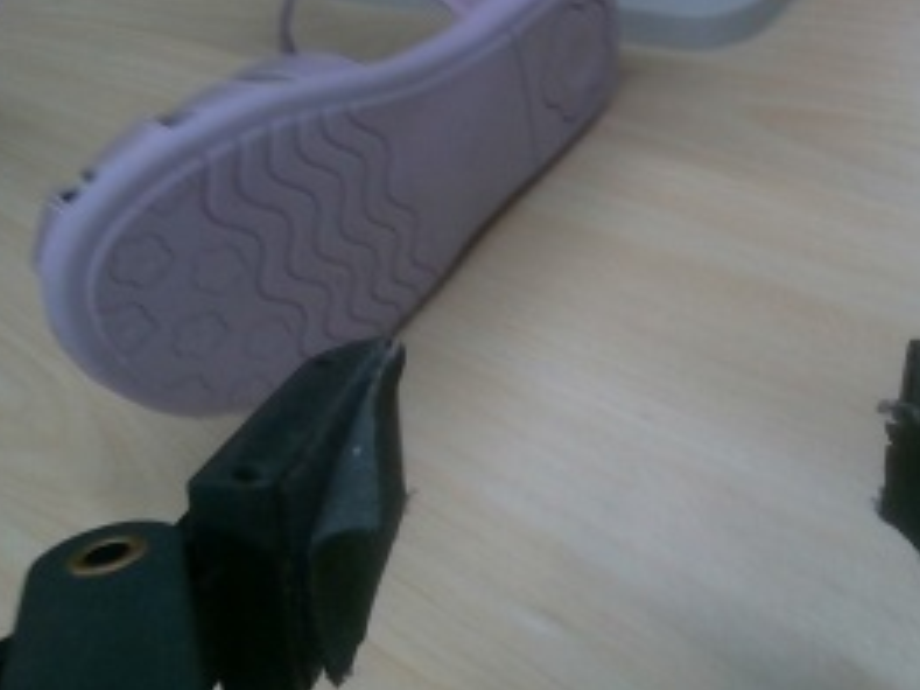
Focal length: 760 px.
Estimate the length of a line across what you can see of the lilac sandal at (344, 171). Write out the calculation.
Real size ≈ 6.8 cm
Opposite edges: (250, 69), (442, 278)
Size in the image = √((442 − 250)² + (278 − 69)²) = 284 px
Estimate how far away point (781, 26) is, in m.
0.263
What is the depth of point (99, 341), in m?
0.144
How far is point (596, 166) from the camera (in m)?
0.233
